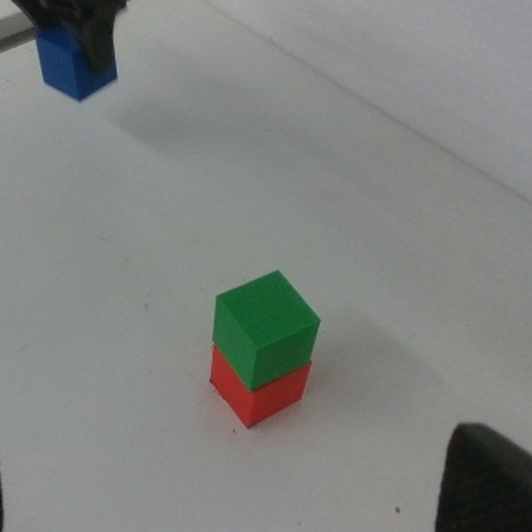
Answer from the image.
jaw tip to the green cube located at x=267, y=321 distance	35.4 centimetres
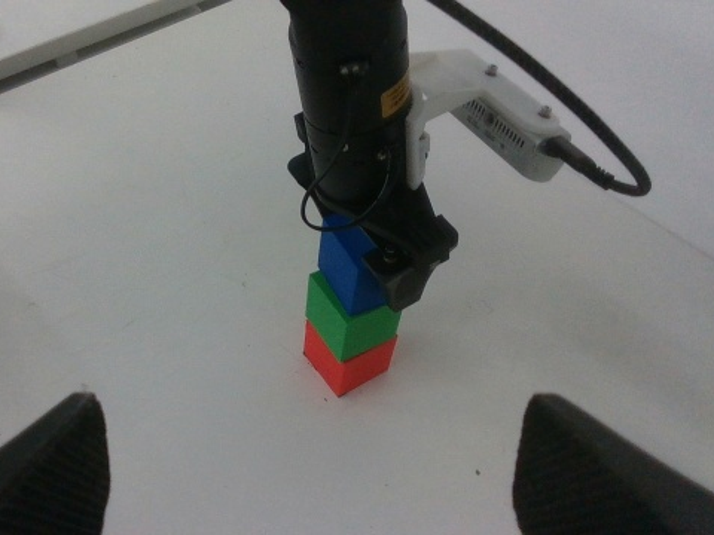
jaw tip to the green cube located at x=353, y=333 distance	35.4 centimetres
